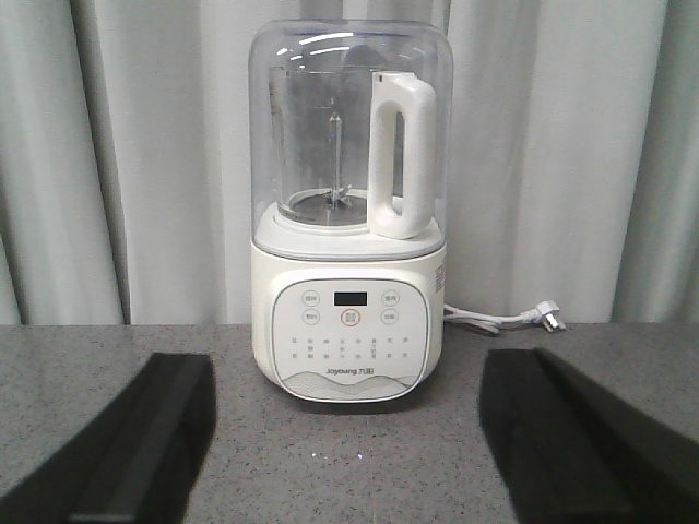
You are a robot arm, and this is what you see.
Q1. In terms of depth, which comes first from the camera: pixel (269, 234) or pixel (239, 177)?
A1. Pixel (269, 234) is the nearer one.

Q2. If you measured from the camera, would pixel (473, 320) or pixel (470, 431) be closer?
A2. Pixel (470, 431) is closer.

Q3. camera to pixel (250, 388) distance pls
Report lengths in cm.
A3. Its depth is about 58.4 centimeters.

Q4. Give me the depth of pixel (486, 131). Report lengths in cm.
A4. 64.3 centimeters or so.

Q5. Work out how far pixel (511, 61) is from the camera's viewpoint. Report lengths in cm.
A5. I'd say 62.3 centimeters.

